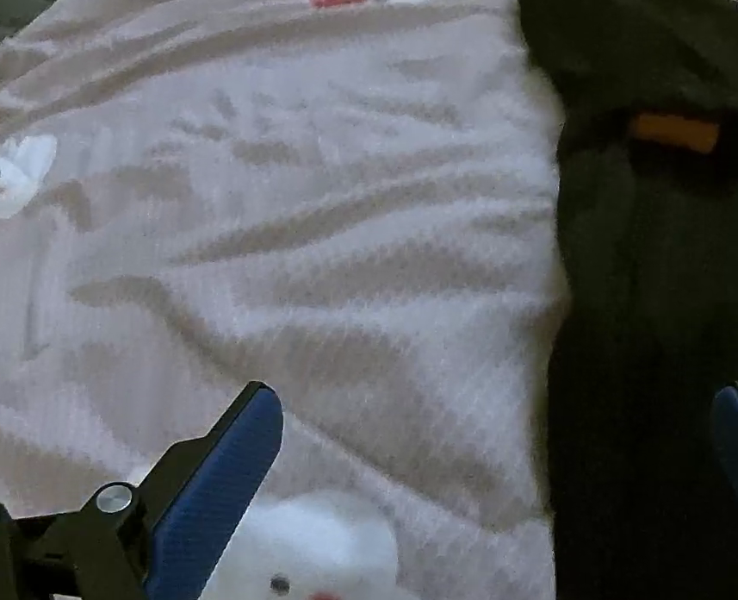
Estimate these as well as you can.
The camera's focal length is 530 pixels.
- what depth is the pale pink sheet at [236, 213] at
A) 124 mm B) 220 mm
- B
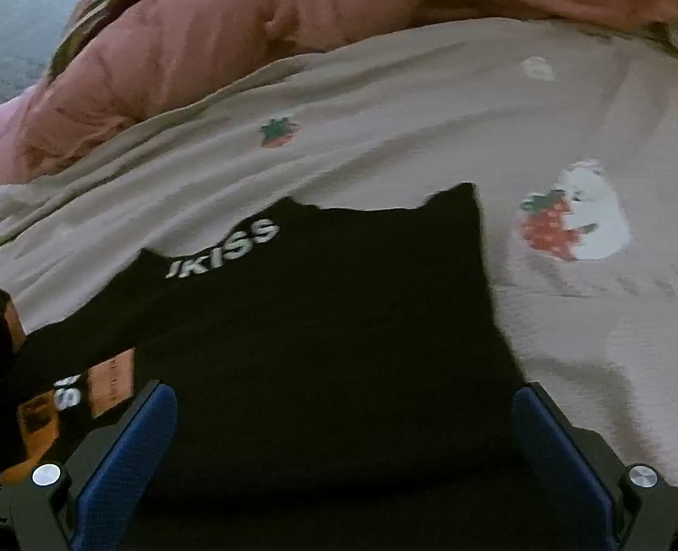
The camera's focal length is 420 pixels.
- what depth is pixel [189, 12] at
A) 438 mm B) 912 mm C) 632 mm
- A
